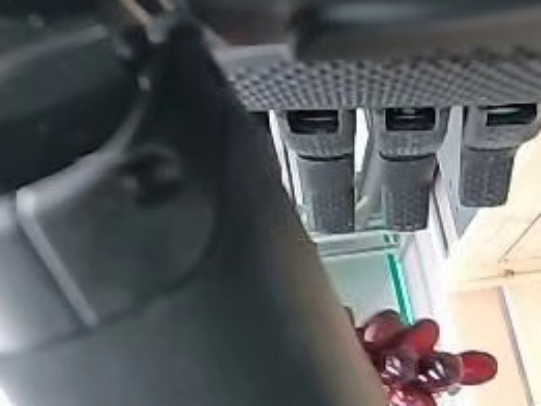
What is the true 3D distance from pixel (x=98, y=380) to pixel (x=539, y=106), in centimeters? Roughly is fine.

Around 12 cm

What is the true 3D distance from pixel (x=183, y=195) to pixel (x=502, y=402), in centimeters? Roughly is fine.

Around 60 cm

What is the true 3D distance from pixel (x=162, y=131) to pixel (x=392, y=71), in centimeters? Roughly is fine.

Around 4 cm

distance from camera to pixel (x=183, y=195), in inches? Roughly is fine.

Around 2 in

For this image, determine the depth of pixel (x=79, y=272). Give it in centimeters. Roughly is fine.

Around 5 cm

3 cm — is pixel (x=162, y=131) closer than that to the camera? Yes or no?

No

